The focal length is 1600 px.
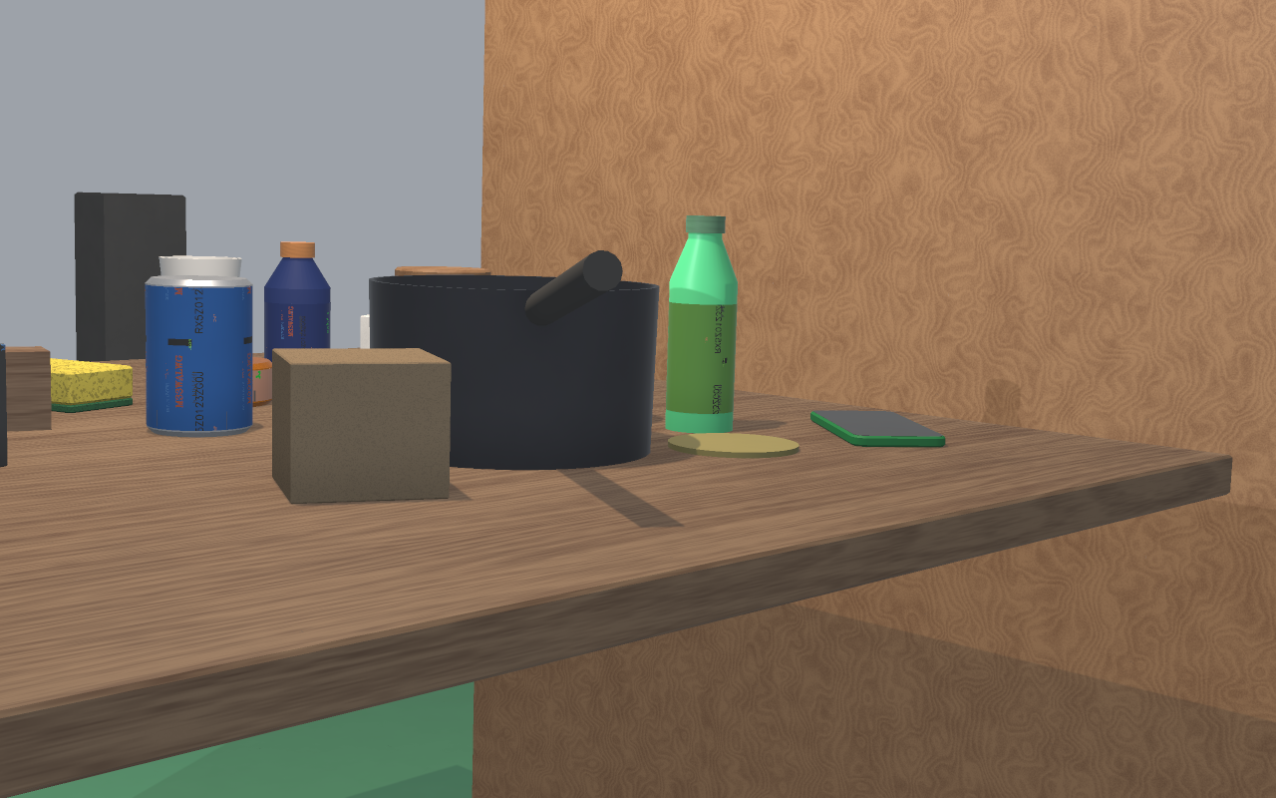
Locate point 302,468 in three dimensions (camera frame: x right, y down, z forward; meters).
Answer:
(-0.186, 0.038, 0.889)

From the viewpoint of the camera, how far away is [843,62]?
156.6 cm

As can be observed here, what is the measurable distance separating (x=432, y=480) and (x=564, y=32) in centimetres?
103.4

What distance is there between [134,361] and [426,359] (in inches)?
31.32

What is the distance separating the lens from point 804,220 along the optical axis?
1.61 m

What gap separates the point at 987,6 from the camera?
1451 mm

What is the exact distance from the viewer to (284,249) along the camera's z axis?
1399 millimetres

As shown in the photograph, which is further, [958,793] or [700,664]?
[700,664]

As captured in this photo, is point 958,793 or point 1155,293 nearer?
point 1155,293

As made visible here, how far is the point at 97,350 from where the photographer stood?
8.686ft

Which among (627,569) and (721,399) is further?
(721,399)

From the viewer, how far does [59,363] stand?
1.28 meters

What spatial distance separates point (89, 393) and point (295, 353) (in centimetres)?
38.1

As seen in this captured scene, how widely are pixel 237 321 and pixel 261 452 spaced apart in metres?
0.11

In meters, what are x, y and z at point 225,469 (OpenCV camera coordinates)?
(-0.256, 0.044, 0.997)

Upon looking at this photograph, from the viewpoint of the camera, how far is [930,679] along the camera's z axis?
1542mm

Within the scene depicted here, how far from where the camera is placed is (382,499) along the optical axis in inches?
35.66
